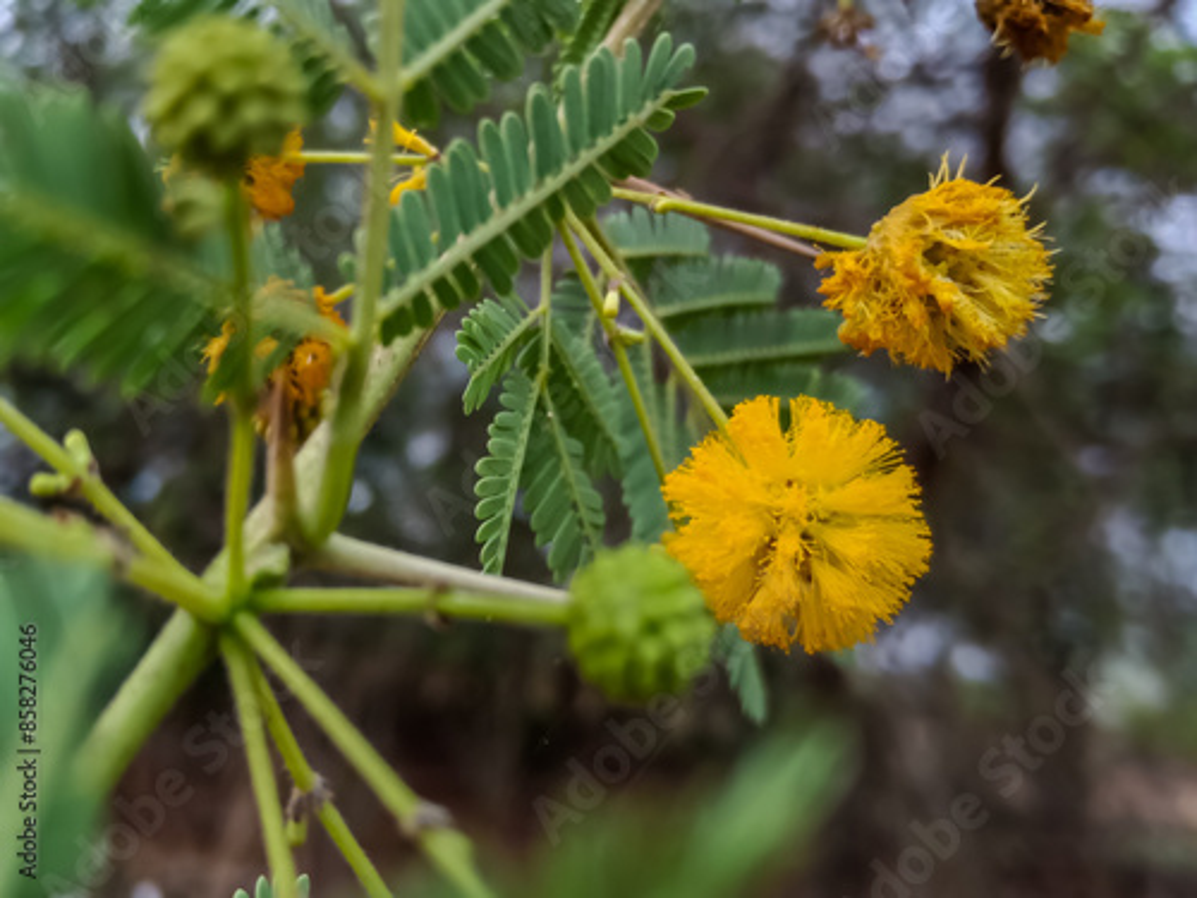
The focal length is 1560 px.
In this picture, how far from the camera is the spot at (898, 250)?

approximately 92 mm

In this picture, how far from the camera is the fern-like leaflet near (527, 180)?

approximately 76 mm

In this picture, how far from the camera is the yellow flower head near (798, 525)?

approximately 86 mm

In this picture, how far from the camera is the green stem near (240, 393)?

approximately 60 mm

